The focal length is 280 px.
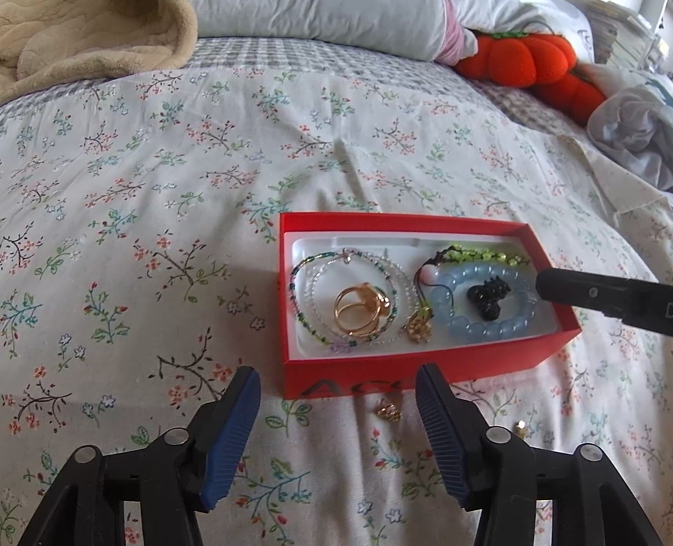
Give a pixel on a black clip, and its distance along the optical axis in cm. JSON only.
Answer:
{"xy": [487, 293], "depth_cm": 17.7}

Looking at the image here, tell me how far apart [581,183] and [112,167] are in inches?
26.36

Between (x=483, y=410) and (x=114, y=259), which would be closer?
(x=483, y=410)

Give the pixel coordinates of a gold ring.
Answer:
[360,311]

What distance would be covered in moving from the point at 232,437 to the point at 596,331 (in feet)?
1.053

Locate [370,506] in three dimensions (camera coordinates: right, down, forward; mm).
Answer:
(18, 127, 145)

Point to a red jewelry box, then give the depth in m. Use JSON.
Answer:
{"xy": [384, 378], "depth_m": 0.163}

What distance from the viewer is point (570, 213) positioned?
0.364 meters

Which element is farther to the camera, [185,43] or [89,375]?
[185,43]

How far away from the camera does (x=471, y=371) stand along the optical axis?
177mm

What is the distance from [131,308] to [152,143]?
24.8 cm

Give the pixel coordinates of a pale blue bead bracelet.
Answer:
(479, 330)

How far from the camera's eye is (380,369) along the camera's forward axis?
149 mm

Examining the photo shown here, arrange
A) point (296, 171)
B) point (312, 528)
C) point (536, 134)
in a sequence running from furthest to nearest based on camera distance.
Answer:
point (536, 134)
point (296, 171)
point (312, 528)

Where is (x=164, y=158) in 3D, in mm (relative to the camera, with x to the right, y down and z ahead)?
(-189, -126, 307)

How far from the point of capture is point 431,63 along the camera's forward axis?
0.642m

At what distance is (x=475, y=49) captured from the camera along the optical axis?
59.7 centimetres

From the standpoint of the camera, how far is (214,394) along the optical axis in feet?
0.541

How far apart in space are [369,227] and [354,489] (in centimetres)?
15.6

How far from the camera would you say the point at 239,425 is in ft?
0.282

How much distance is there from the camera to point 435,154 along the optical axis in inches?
15.57
